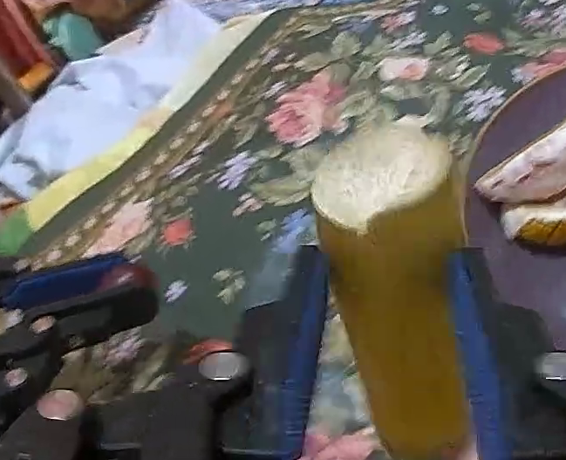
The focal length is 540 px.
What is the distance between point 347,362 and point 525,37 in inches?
10.72

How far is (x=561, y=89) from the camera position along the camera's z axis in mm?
255

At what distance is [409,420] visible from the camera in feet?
0.500

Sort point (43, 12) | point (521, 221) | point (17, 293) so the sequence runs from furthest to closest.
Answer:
1. point (43, 12)
2. point (521, 221)
3. point (17, 293)

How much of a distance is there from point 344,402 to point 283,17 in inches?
14.00

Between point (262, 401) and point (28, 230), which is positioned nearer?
point (262, 401)

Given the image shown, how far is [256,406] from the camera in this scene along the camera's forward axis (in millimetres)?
80

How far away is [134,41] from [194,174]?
628mm

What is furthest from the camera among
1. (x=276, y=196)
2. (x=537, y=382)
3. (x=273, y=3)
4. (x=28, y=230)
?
(x=273, y=3)

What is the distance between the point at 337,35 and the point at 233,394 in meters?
0.333

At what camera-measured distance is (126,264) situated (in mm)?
214

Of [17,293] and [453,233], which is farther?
[17,293]

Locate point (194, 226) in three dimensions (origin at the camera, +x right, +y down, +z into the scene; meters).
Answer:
(-0.051, -0.001, 0.306)

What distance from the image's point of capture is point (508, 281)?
21.8cm

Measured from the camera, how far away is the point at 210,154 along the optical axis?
354mm

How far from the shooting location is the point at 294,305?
0.334ft

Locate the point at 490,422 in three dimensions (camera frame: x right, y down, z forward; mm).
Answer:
(29, 30, 73)

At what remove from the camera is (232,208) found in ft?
0.995

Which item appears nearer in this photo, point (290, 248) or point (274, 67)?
point (290, 248)

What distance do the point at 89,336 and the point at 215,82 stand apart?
30.6cm

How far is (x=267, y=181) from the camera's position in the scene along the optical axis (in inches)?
12.11

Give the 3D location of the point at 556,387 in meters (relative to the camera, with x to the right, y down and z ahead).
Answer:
(0.039, 0.025, 0.071)

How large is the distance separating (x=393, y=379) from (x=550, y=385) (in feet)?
0.226
